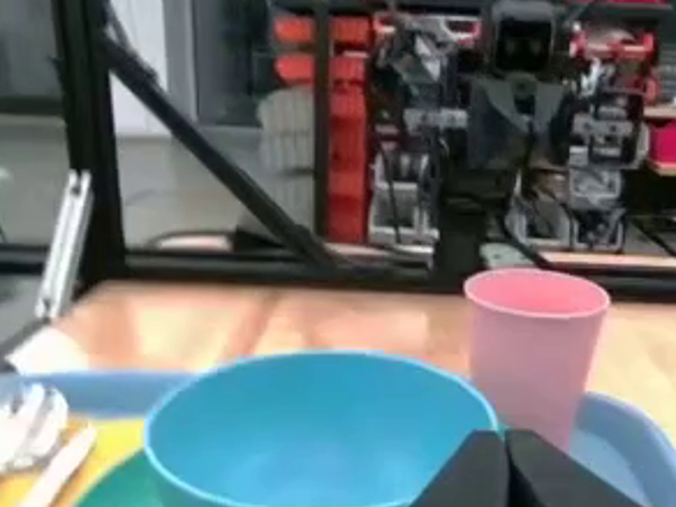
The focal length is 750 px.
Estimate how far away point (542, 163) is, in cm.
54.7
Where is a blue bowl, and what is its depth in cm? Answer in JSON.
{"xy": [299, 443], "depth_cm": 37.9}
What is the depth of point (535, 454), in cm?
9.6
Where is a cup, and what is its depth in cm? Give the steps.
Position in the image: (538, 380)
Opposite edges: (471, 335), (589, 368)
Size in the image = sqrt((589 - 471)^2 + (368 - 335)^2) = 123 px
True size: about 6.8 cm
Distance from the camera = focal length * true size / size in the image = 750 * 6.8 / 123 = 41.5 cm
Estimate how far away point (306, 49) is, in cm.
253.6
